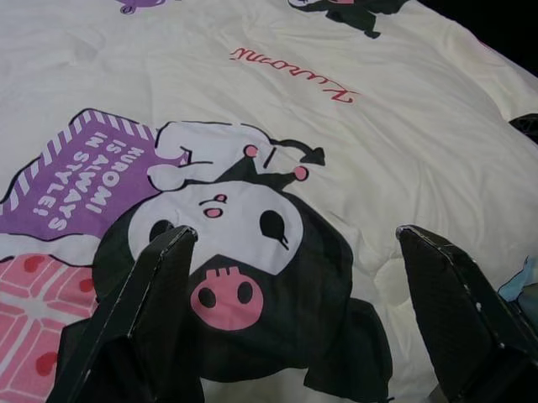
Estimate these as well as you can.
- depth reading for the pink snout @ (227,300): 0.181 meters
- estimated width of the pink snout @ (227,300): 0.035 meters
